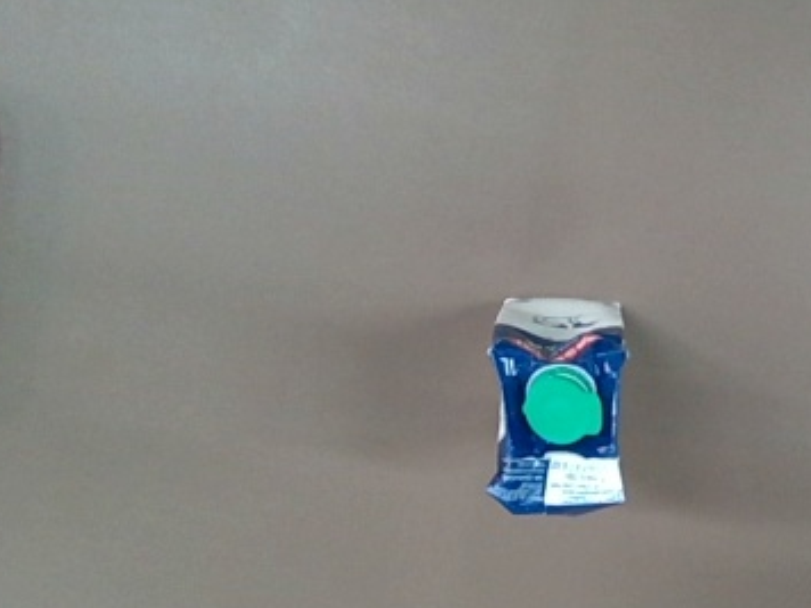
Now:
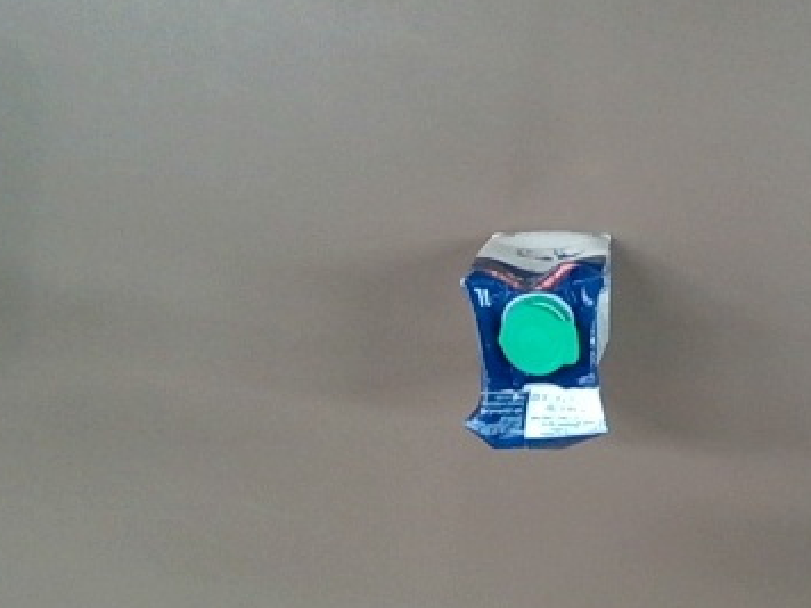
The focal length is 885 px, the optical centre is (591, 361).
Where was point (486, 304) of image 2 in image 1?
[511, 373]
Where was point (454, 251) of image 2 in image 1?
[467, 313]
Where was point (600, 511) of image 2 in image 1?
[600, 574]
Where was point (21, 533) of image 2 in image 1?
[15, 580]
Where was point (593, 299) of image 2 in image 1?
[615, 372]
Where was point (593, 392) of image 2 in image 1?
[613, 462]
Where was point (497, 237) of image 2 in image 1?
[512, 303]
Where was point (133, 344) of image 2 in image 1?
[143, 394]
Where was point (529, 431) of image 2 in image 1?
[549, 498]
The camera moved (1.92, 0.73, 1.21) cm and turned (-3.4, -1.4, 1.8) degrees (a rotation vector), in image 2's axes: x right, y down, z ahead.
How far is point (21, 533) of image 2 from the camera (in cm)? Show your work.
In image 1: (15, 580)
Lens distortion: small
With the camera's turn undone = (15, 580) rotated by (3.4, 1.4, -1.8) degrees = (59, 539)
Parallax in x = 59 - 21 = 38 px
Pixels from centre = 59 - 591 = -532 px
Depth = (focal length * move right - pixels from centre * move ahead) / parallax = (885 * 1.92 - (-532) * 1.21) / 38 = (1699.2 - (-643.72)) / 38 = 2342.92 / 38 = 61.7 cm
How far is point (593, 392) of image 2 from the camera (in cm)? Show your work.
In image 1: (613, 462)
Lens distortion: small
With the camera's turn undone = (613, 462) rotated by (3.4, 1.4, -1.8) degrees = (637, 408)
Parallax in x = 637 - 593 = 44 px
Pixels from centre = 637 - 591 = 46 px
Depth = (focal length * move right - pixels from centre * move ahead) / parallax = (885 * 1.92 - 46 * 1.21) / 44 = (1699.2 - 55.66) / 44 = 1643.54 / 44 = 37.4 cm
